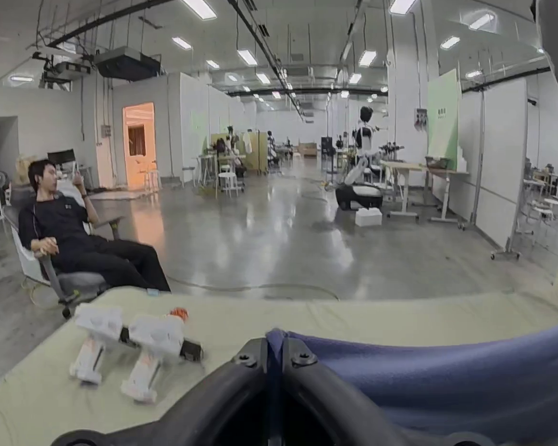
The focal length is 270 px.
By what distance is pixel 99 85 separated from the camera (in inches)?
213.00

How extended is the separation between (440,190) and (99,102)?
307.51 inches

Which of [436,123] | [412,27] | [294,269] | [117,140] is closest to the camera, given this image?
[294,269]

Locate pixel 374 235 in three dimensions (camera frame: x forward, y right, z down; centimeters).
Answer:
(293.7, 107.2, 14.5)

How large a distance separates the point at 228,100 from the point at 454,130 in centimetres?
592.3

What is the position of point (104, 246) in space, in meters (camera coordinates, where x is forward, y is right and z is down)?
(1.306, -0.963, 0.128)

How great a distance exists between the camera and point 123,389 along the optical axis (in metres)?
0.46

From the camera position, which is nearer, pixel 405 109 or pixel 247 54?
pixel 405 109

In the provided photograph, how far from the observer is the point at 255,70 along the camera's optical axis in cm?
667.1

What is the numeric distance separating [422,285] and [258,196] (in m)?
3.61

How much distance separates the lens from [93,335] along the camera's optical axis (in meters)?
0.56

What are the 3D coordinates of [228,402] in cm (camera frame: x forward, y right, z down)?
(6.7, -1.4, 5.2)

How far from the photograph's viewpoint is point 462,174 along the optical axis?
127.23 inches

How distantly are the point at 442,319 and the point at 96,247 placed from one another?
1628mm

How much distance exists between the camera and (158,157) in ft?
20.61

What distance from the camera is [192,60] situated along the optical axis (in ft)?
20.24

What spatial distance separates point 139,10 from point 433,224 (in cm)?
567.0

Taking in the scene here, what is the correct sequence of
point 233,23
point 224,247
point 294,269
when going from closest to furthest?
1. point 294,269
2. point 224,247
3. point 233,23

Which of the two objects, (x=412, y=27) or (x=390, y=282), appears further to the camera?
(x=412, y=27)

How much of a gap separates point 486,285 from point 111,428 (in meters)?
2.38

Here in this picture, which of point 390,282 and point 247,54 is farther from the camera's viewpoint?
point 247,54

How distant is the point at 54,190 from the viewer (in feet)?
4.38

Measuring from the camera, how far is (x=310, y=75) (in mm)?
6663
